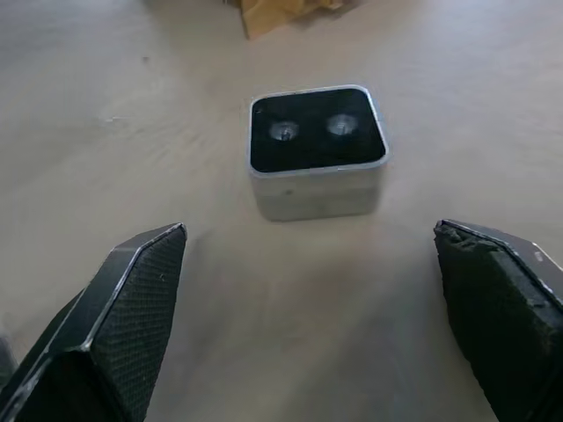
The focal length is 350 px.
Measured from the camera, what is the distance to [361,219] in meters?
0.116

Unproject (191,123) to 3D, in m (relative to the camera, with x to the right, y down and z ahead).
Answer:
(-0.039, -0.039, 0.158)

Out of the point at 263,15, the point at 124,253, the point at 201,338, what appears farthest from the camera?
the point at 263,15

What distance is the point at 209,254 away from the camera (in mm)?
113

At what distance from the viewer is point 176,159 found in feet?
0.476

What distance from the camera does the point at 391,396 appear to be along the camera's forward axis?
0.083m

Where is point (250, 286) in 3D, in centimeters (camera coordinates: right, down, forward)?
(-0.8, 2.3, 10.5)

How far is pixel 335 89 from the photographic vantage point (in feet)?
0.401

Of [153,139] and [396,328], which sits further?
[153,139]

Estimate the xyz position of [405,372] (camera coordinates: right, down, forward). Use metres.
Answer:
(0.032, 0.041, 0.086)

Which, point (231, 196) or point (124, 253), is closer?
point (124, 253)

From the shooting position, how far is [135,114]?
16.9 centimetres

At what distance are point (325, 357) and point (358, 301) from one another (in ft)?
0.060

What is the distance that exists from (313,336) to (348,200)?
43 mm

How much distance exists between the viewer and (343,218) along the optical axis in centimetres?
11.7

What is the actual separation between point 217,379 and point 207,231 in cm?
4.8

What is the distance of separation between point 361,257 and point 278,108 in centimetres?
5.7

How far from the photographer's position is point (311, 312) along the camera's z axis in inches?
3.88

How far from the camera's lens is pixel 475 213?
0.110 metres

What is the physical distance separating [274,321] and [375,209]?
0.049m

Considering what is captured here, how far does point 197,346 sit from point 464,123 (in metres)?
0.124

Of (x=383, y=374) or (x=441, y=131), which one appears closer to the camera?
(x=383, y=374)

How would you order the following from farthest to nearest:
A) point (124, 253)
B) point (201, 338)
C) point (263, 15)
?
point (263, 15) → point (201, 338) → point (124, 253)
